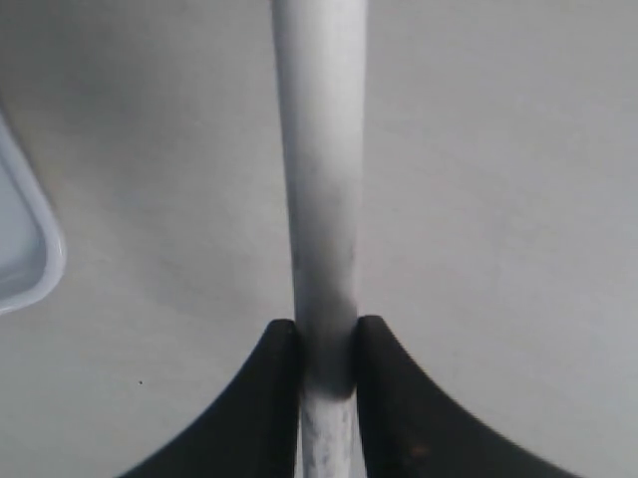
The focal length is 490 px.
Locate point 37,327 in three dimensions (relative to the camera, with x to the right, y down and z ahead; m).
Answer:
(-0.130, 0.050, 0.230)

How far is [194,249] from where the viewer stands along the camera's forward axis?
0.201 meters

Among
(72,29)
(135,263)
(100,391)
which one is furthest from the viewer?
(100,391)

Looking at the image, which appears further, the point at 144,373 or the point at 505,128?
the point at 144,373

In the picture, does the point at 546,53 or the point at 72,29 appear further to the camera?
the point at 72,29

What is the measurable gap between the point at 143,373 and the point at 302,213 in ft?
0.564

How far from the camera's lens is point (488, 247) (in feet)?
0.578

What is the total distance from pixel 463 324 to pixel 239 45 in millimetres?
131

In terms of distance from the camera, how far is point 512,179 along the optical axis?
6.60 inches

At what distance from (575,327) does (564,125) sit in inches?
2.86

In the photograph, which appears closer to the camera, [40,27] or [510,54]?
[510,54]

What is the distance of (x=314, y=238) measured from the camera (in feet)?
0.298

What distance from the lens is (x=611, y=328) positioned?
6.92 inches

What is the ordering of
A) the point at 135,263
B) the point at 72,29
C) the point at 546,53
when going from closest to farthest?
the point at 546,53 < the point at 72,29 < the point at 135,263

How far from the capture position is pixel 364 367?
9.7 centimetres

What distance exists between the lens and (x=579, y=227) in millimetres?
168

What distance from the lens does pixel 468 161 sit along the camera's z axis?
169mm

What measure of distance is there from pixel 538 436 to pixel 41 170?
226mm

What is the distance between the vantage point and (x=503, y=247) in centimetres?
17.5

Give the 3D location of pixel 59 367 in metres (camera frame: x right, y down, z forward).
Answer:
(-0.122, 0.070, 0.235)

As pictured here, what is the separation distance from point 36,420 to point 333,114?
25.2cm

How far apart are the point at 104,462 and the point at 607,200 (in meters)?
0.254

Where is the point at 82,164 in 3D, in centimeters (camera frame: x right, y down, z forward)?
(-9.5, -2.2, 20.0)
